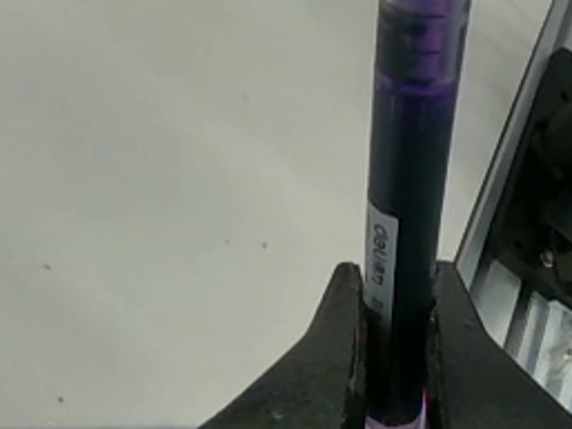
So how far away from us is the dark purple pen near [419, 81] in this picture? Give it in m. The depth is 0.095 meters.
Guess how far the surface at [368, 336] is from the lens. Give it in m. Estimated at 0.121 meters.
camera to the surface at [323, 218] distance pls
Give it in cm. About 42.8 centimeters from the camera.
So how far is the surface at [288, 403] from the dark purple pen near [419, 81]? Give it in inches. It comes to 1.5 inches.
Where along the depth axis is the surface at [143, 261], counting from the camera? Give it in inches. That's 14.6 inches.
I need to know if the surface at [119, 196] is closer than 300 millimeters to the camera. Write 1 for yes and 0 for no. 0
